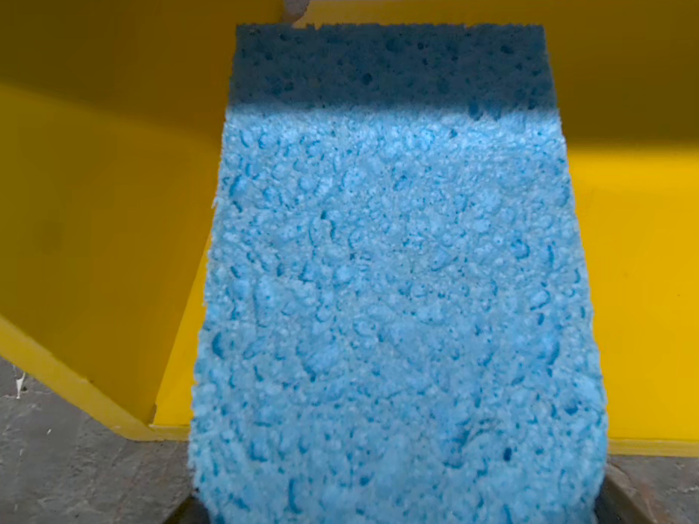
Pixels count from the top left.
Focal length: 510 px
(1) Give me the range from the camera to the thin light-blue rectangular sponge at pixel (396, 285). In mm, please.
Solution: 95 millimeters.
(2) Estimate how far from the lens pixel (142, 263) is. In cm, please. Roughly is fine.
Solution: 14 centimeters.
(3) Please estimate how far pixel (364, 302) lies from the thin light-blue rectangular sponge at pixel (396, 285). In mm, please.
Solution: 7 millimeters.
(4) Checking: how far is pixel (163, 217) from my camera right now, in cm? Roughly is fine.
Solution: 15 centimeters.
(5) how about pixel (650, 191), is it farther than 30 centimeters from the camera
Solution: No.
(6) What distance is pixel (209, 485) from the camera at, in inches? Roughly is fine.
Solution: 3 inches.
